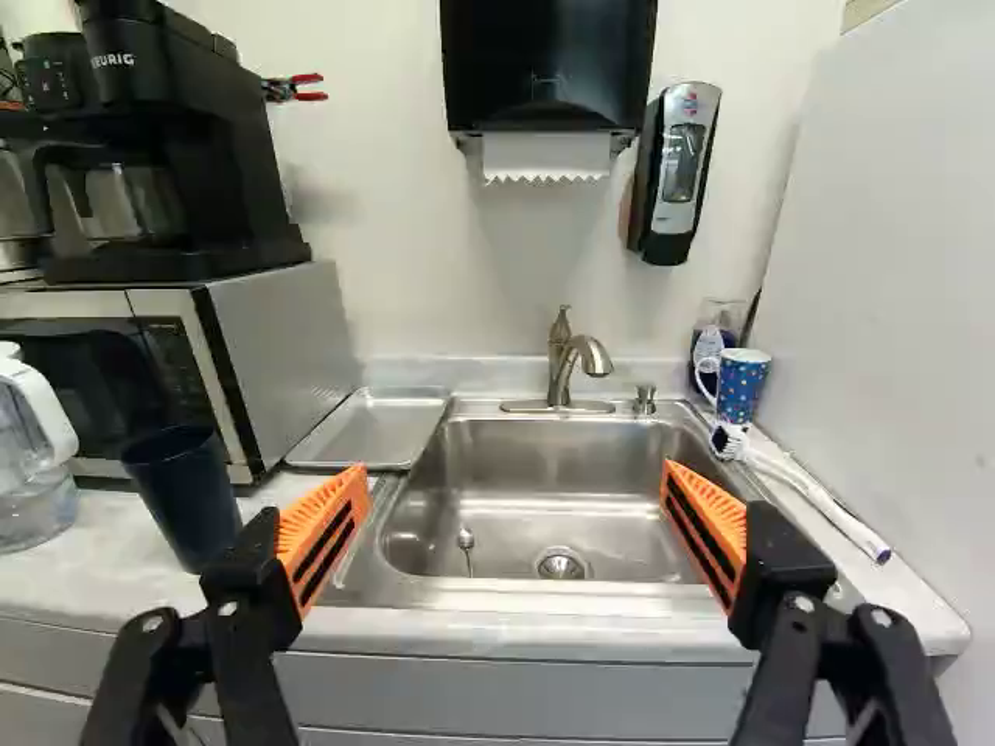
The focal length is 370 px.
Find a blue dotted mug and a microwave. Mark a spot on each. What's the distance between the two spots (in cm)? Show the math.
Blue dotted mug: pixel (743, 369), depth ≈ 71.6 cm
Microwave: pixel (246, 356), depth ≈ 53.3 cm
Offset in the image plane ≈ 83.3 cm
Depth offset = 71.6 - 53.3 = 18.3 cm
Distance = √(offset in the image plane² + depth offset²) = √(83.3² + 18.3²) = 85.3 cm
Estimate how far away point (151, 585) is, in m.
0.44
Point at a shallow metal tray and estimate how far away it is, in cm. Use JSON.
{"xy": [381, 428], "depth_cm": 76.2}
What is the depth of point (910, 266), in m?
0.46
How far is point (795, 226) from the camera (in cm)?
67.1
